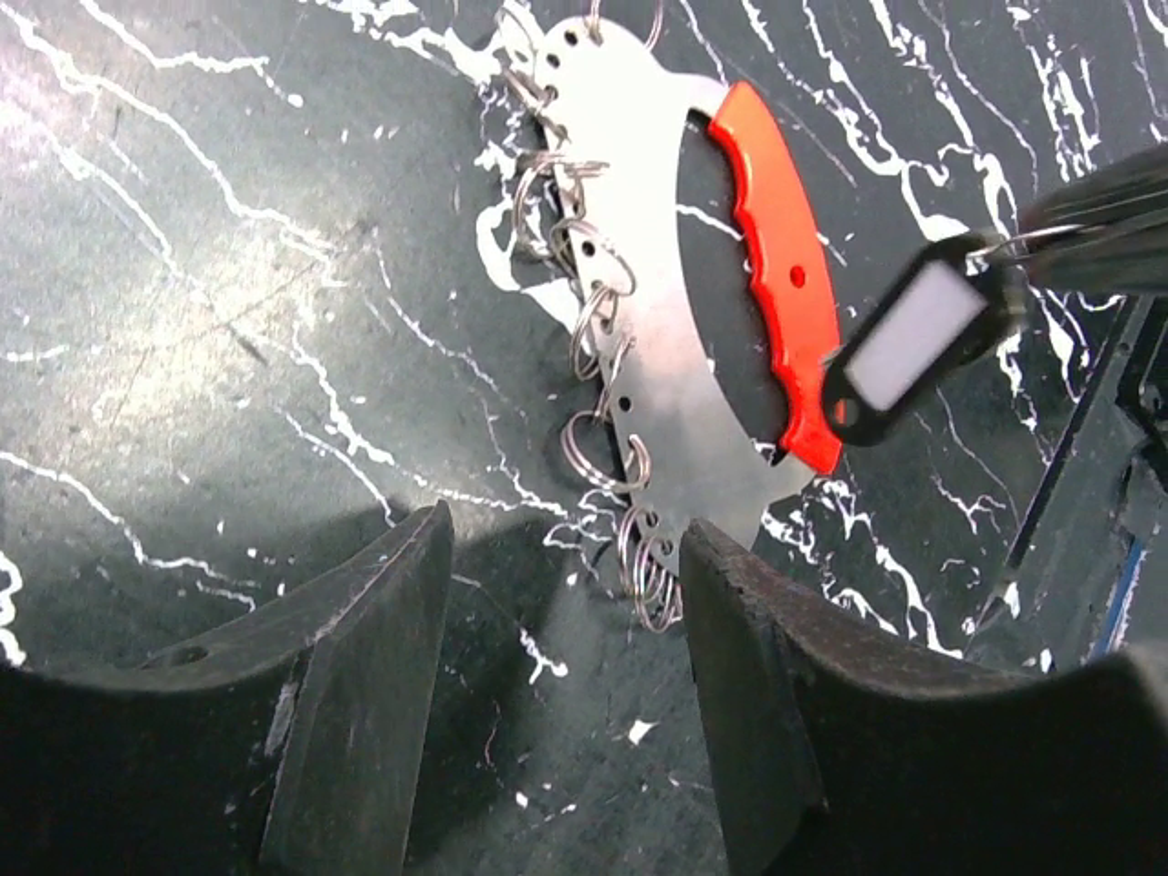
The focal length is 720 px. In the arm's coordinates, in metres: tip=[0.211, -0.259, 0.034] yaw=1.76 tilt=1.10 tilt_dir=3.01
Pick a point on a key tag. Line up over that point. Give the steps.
Key tag: pixel (955, 302)
Going straight down, the gripper lands at: (518, 534)
Offset right in the image ≈ 0.050 m
Offset up in the image ≈ 0.042 m
Image right, in the arm's axes = (cos(yaw), sin(yaw)) = (cos(1.76), sin(1.76)) = (-0.188, 0.982)
Image up, in the arm's axes = (-sin(yaw), cos(yaw)) = (-0.982, -0.188)
Move = offset right × image right + offset up × image up = 0.050 × (-0.188, 0.982) + 0.042 × (-0.982, -0.188) = (-0.051, 0.041) m
Target = tip + move = (0.211, -0.259) + (-0.051, 0.041) = (0.160, -0.218) m
Length of the move = √((-0.051)² + 0.041²) = 0.065 m
Lined up already (within 0.02 m)? 0.065 ≥ 0.02, so no
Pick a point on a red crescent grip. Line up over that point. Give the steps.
Red crescent grip: pixel (772, 210)
Going straight down, the gripper lands at: (518, 534)
Offset right in the image ≈ 0.077 m
Offset up in the image ≈ 0.095 m
Image right, in the arm's axes = (cos(yaw), sin(yaw)) = (cos(1.76), sin(1.76)) = (-0.188, 0.982)
Image up, in the arm's axes = (-sin(yaw), cos(yaw)) = (-0.982, -0.188)
Move = offset right × image right + offset up × image up = 0.077 × (-0.188, 0.982) + 0.095 × (-0.982, -0.188) = (-0.108, 0.058) m
Target = tip + move = (0.211, -0.259) + (-0.108, 0.058) = (0.103, -0.201) m
Length of the move = √((-0.108)² + 0.058²) = 0.123 m
Lined up already (within 0.02 m)? 0.123 ≥ 0.02, so no
